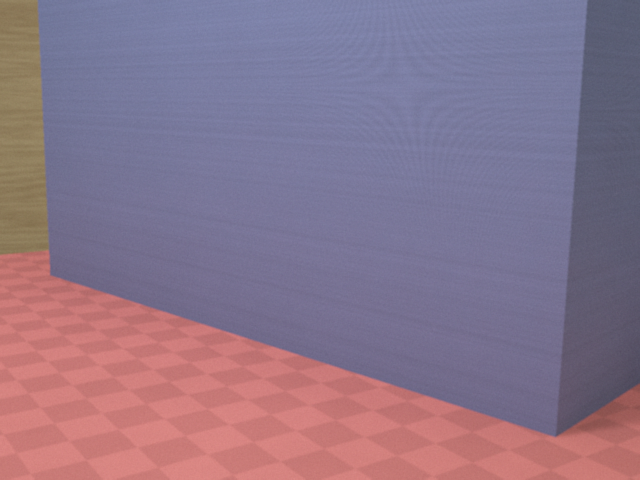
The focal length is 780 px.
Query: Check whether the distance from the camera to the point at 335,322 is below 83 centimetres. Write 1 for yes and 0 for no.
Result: 1
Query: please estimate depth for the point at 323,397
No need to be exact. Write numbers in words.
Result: thirty-five centimetres
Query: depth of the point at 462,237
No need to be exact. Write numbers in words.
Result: thirty-three centimetres
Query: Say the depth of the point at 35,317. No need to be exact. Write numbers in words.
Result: forty-seven centimetres
